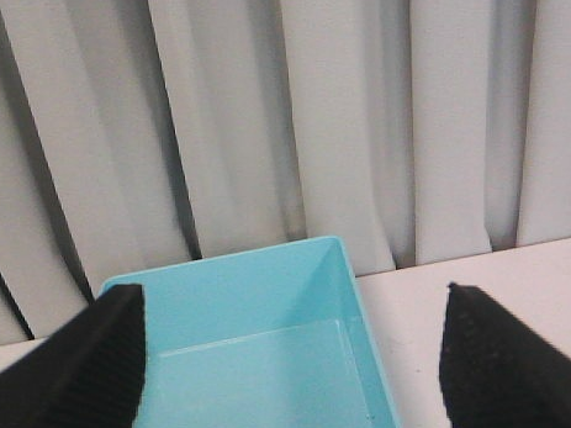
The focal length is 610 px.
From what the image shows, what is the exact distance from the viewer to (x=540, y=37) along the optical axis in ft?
1.868

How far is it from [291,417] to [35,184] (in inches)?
13.15

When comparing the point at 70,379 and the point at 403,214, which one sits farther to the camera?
the point at 403,214

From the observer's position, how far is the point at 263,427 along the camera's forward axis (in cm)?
54.6

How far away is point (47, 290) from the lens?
26.22 inches

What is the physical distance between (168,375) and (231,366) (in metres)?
0.062

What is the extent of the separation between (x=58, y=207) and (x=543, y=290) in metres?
0.511

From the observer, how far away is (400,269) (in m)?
0.715

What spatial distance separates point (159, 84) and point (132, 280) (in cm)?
19.1

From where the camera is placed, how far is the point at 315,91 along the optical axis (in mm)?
570

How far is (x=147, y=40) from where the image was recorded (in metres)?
0.548

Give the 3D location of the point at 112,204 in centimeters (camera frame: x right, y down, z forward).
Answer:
(-17.1, -1.0, 60.5)

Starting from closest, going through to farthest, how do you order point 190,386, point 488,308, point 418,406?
point 488,308
point 418,406
point 190,386

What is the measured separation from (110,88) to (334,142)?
0.220m

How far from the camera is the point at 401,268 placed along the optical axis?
719mm

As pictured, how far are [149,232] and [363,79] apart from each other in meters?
0.271

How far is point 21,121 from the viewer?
578 millimetres

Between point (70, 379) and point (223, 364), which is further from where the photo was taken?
point (223, 364)

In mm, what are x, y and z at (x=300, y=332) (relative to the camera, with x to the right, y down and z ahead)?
(15, 122, 638)

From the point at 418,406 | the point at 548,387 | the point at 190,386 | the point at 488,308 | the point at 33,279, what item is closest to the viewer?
the point at 548,387

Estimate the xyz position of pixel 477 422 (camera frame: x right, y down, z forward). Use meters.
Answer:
(0.031, 0.033, 0.100)

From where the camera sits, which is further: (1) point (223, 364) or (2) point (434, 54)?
(1) point (223, 364)

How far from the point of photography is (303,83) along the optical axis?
22.20 inches
